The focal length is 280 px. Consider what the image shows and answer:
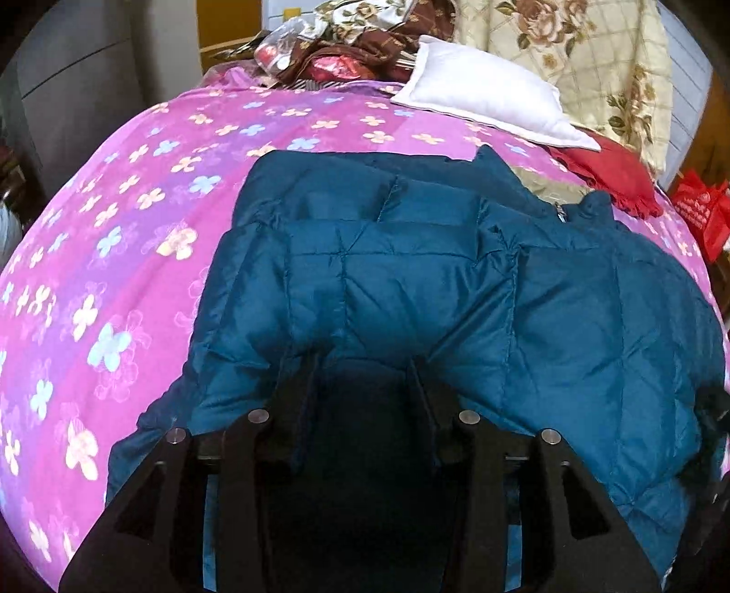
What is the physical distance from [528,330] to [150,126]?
0.616m

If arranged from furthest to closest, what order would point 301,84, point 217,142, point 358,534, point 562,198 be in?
point 301,84 > point 217,142 > point 562,198 > point 358,534

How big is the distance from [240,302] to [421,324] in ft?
0.265

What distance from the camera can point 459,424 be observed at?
0.069 meters

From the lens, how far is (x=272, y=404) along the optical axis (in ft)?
0.258

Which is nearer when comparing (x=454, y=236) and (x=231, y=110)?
(x=454, y=236)

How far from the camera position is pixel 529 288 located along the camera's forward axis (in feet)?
0.385

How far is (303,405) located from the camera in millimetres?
79

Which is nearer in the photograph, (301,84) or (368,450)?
(368,450)

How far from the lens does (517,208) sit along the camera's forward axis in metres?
0.209

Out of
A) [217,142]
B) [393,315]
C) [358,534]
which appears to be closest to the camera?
[358,534]

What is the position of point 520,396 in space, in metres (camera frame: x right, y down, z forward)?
(0.066, 0.042, 0.101)

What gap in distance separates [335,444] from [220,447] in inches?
1.76

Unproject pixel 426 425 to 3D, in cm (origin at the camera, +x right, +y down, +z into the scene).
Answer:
(1.8, 3.8, 7.5)

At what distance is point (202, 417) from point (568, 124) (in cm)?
70.0

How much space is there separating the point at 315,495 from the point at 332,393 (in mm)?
43

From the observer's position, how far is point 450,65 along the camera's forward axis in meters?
0.455

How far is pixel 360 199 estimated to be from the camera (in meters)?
0.157

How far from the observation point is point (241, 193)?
0.156 metres

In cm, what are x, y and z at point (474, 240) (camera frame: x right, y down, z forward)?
(5.3, -2.7, 12.8)

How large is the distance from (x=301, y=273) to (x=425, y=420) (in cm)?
8.1

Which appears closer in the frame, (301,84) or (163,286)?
(163,286)

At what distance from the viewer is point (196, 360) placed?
0.110 meters
